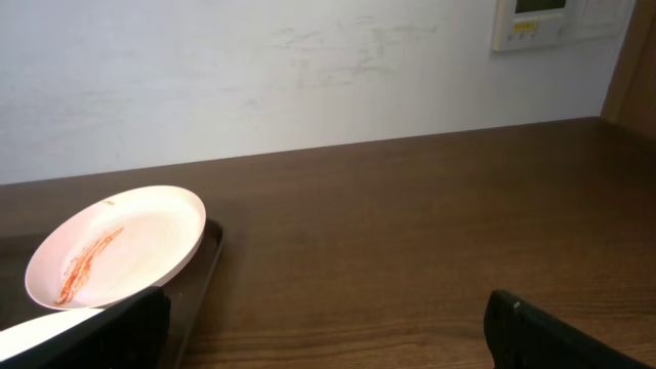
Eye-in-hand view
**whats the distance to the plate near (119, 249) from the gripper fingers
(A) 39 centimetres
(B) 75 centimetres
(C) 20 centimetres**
(A) 39 centimetres

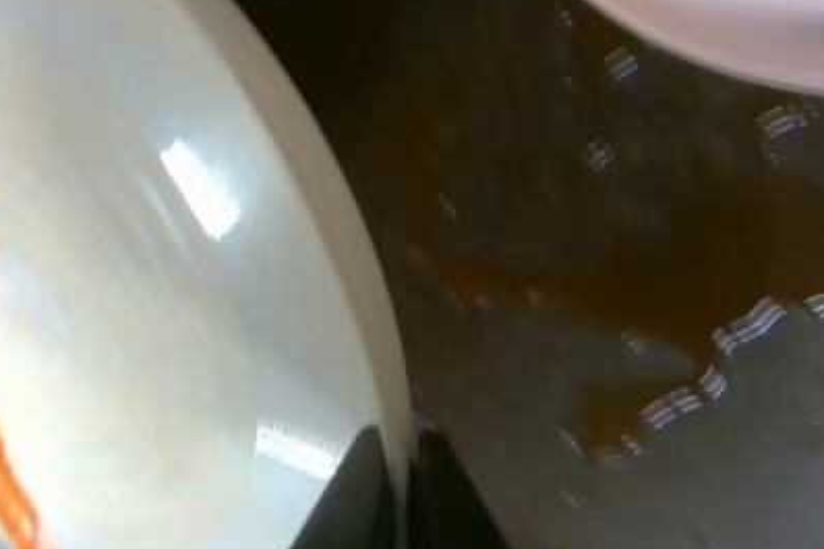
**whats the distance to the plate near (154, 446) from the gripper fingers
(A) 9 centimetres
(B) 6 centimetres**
(B) 6 centimetres

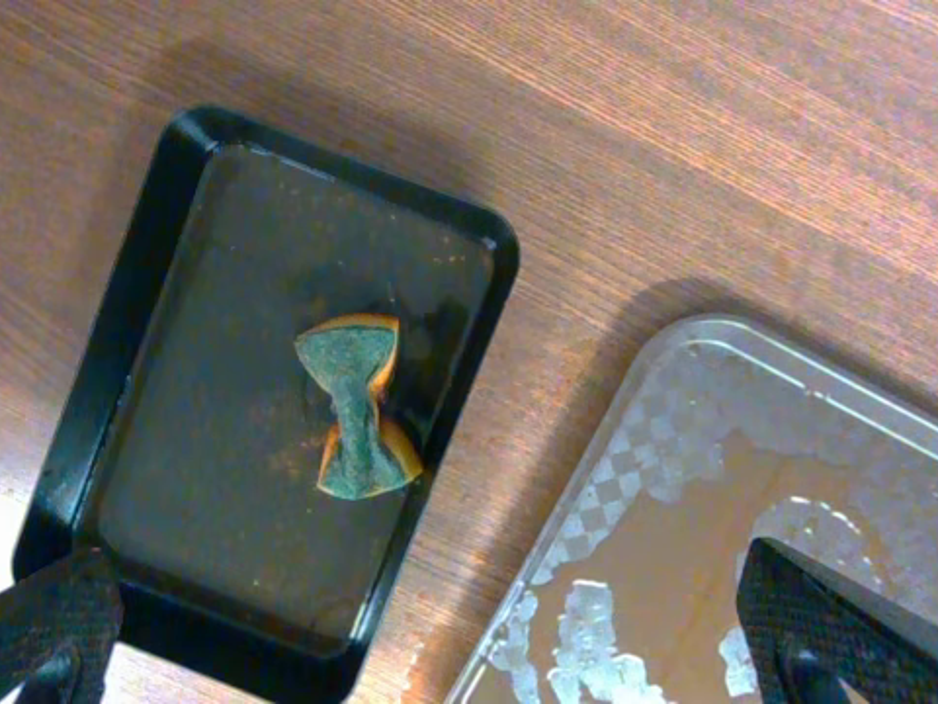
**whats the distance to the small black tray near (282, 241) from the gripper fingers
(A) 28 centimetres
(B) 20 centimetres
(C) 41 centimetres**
(A) 28 centimetres

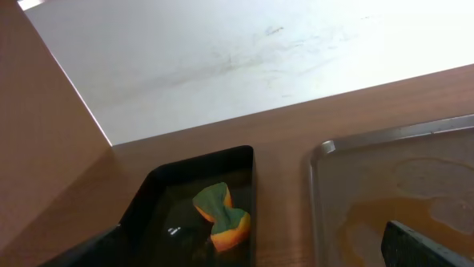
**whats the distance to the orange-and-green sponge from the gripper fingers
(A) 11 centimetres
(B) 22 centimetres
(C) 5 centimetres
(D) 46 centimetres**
(B) 22 centimetres

